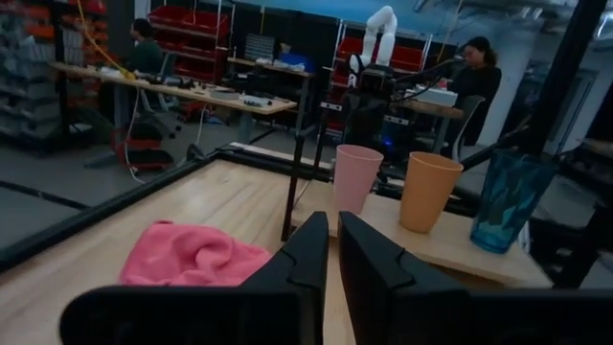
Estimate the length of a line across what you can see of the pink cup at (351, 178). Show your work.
True size ≈ 6.7 cm
Edge pixels: (334, 175), (373, 182)
Size in the image = √((373 − 334)² + (182 − 175)²) = 40 px
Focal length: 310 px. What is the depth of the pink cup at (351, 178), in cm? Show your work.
Depth = focal length × true size / size in the image = 310 × 6.7 / 40 = 51.9 cm
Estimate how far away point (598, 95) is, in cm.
412.4
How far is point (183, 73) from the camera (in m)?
4.118
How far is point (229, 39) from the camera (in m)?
4.060
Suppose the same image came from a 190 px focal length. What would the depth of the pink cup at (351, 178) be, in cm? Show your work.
Depth = focal length × true size / size in the image = 190 × 6.7 / 40 = 31.8 cm
